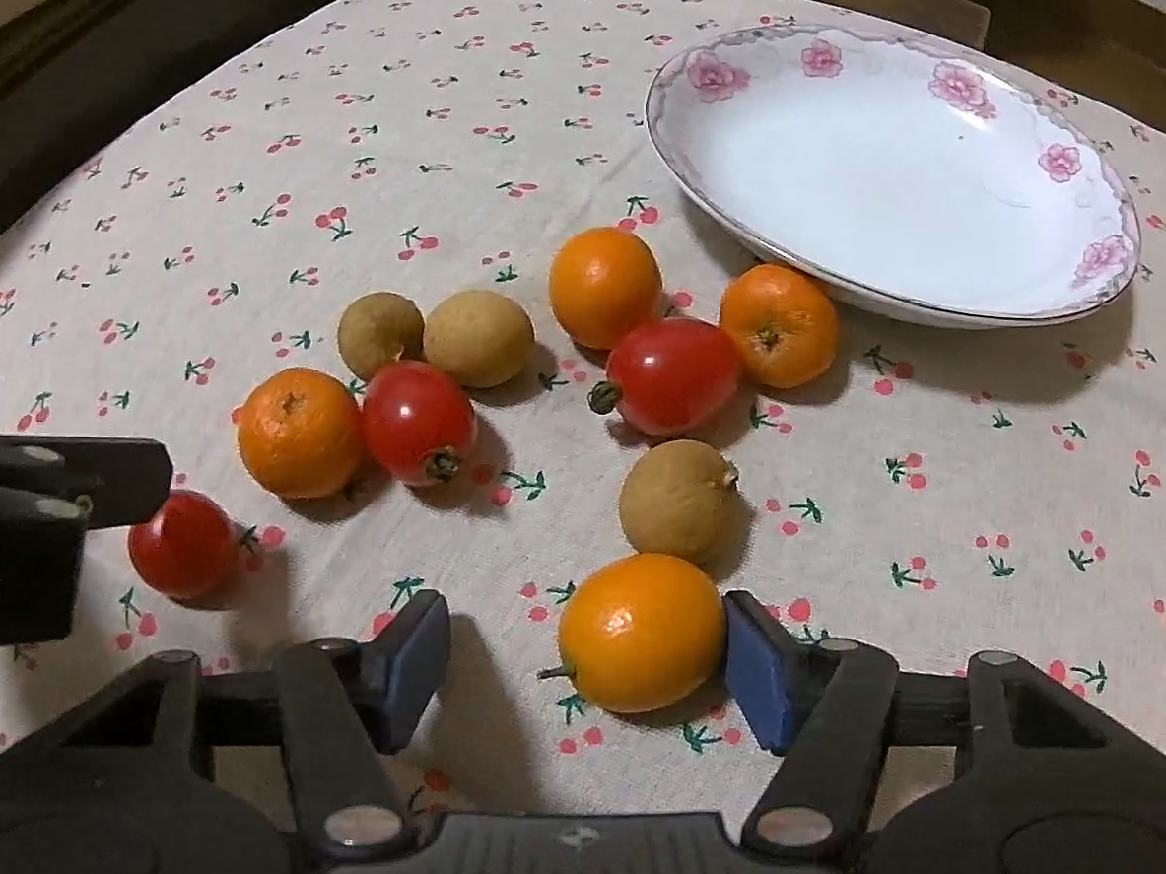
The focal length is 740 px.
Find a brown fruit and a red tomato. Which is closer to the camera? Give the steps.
Brown fruit: at (381, 325), depth ≈ 19.7 cm
Red tomato: at (420, 423), depth ≈ 17.4 cm
Depths: 17.4 < 19.7
Answer: red tomato
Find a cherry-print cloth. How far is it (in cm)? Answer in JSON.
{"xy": [1121, 499], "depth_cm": 17.7}
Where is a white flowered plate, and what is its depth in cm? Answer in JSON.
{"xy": [874, 161], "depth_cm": 25.8}
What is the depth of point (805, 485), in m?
0.187
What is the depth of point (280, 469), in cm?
17.3
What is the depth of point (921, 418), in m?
0.196
